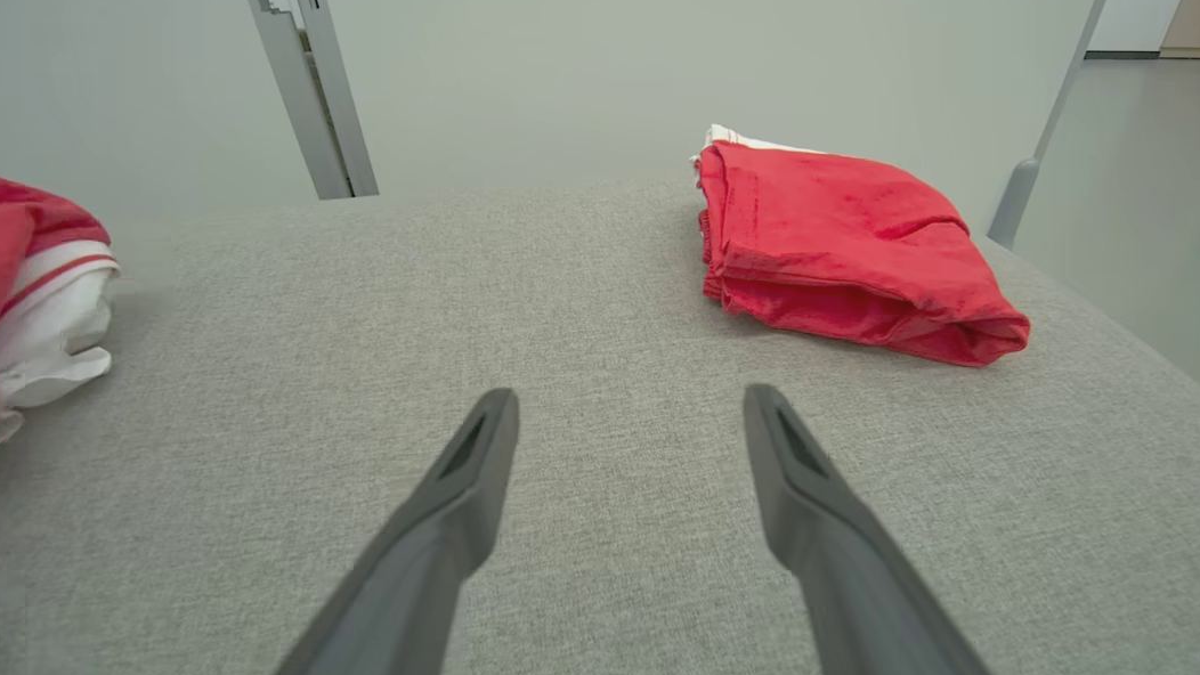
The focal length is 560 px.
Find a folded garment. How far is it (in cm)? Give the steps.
Pixel: (850, 246)
Opposite edges: (700, 216), (998, 283)
Apparent size = √((998 - 700)² + (283 - 216)²) = 305 px
Actual size ≈ 13.9 cm
Depth = focal length × actual size / apparent size = 560 × 13.9 / 305 = 25.5 cm
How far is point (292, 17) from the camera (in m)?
0.605
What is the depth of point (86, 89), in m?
0.606
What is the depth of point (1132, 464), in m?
0.219
